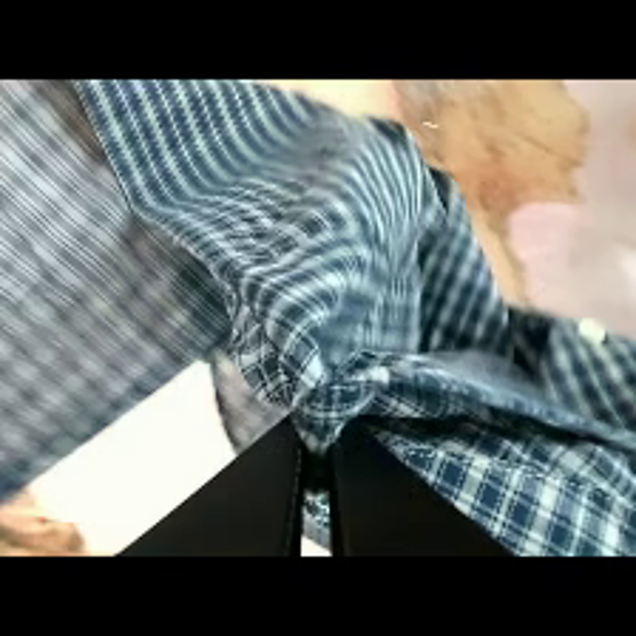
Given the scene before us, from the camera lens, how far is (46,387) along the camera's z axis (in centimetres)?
32.9

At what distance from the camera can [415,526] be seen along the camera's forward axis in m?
0.115

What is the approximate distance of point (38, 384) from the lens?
12.91 inches

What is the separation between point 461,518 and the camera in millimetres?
111

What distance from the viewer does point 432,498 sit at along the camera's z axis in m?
0.119

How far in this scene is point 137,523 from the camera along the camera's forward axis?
1.219 ft

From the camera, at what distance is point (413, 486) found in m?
0.125

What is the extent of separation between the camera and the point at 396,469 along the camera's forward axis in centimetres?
13.3
